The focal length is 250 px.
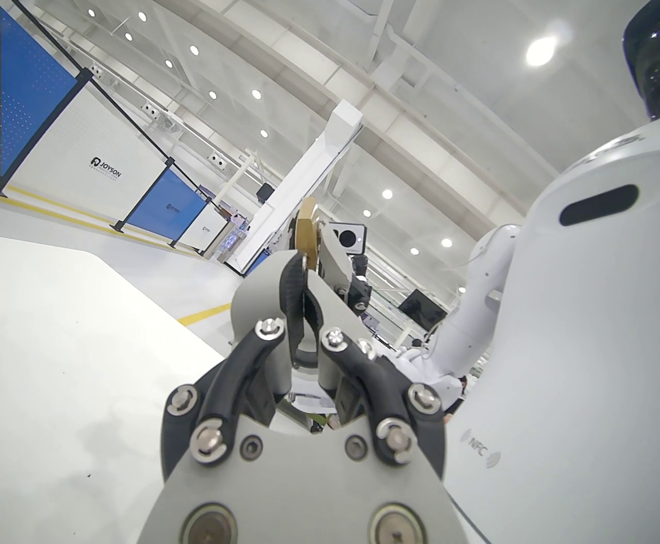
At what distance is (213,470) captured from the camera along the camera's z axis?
0.062 metres

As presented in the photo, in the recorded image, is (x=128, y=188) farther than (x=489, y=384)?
Yes

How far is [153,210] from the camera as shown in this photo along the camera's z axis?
3.364 meters

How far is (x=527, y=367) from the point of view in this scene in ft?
0.628

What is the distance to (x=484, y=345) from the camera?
45.6cm

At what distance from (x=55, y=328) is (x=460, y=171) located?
4.965m

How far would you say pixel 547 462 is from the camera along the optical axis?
0.135 meters

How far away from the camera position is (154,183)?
3.067m

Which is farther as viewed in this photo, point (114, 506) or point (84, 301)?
point (84, 301)

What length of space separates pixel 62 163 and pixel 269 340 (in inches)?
116.91

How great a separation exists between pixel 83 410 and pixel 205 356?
315 mm

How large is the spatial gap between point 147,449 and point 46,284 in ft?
1.104

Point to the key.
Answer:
(305,261)

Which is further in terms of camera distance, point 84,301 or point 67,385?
point 84,301

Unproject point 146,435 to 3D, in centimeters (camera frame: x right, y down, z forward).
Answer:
(-20.9, 20.2, 29.7)

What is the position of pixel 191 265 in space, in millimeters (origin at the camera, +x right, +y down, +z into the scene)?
(-1956, -161, 3972)

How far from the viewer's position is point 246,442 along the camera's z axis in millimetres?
66

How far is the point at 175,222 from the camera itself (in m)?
3.942
